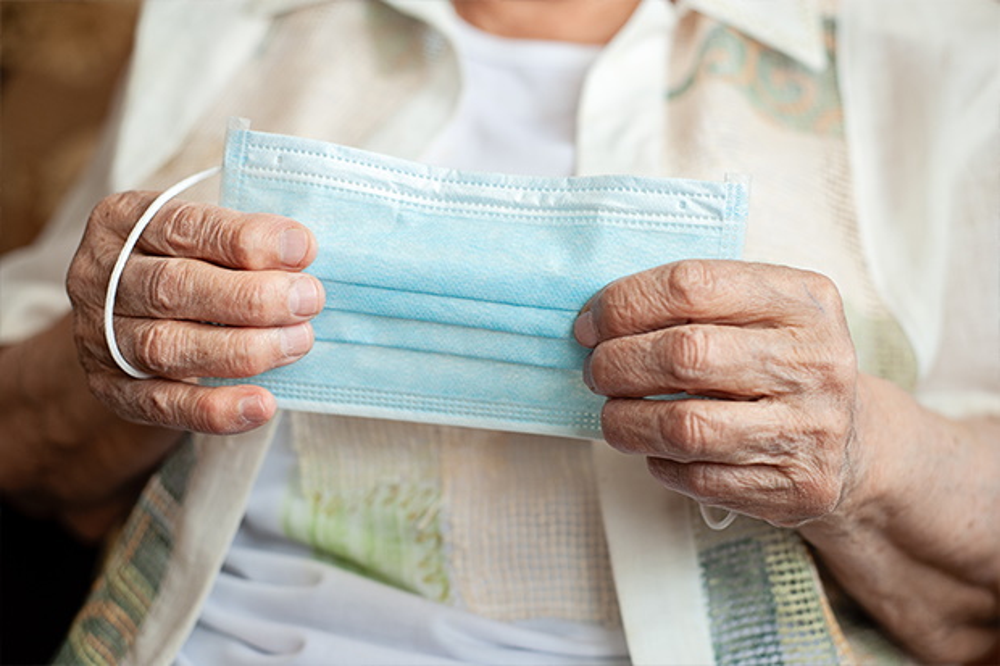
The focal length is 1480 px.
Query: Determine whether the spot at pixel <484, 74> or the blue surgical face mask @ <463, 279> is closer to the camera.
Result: blue surgical face mask @ <463, 279>
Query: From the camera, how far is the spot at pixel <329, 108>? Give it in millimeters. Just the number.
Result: 617
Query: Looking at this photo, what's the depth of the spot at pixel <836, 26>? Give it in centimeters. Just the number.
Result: 62.3
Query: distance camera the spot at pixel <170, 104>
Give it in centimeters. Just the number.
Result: 64.7
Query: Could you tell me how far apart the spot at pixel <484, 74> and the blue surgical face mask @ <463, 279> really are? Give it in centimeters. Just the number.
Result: 16.4
